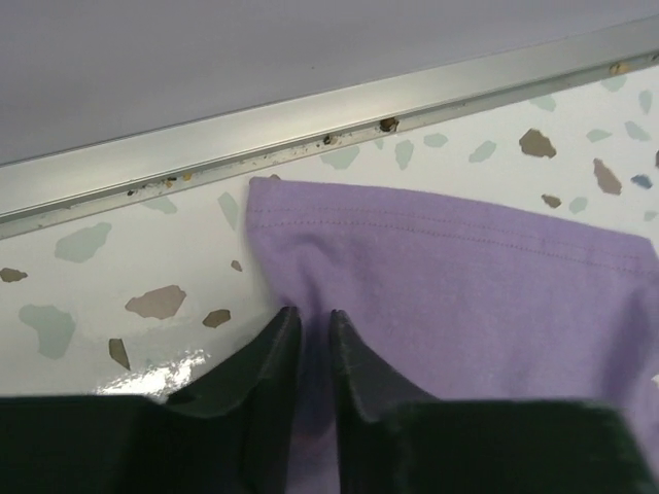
What distance is the spot at (589, 330) from the camera at (inches)? Answer: around 7.0 in
What distance is the spot at (107, 135) from the camera at (inches)? Answer: around 6.5 in
What distance is the spot at (263, 266) from the camera at (inches)? Answer: around 6.2 in
What distance is the spot at (211, 244) from the camera at (inches)? Answer: around 6.2 in
What distance is the spot at (530, 347) from the camera at (inches)? Answer: around 6.7 in
What distance is the spot at (358, 23) from the camera at (inches)? Answer: around 7.1 in
Guess how far the spot at (20, 254) is from the lens. I need it in inches. Answer: around 5.7 in
In the actual world, the spot at (358, 23) is how far from the spot at (589, 330) (inches)? Answer: around 6.8 in
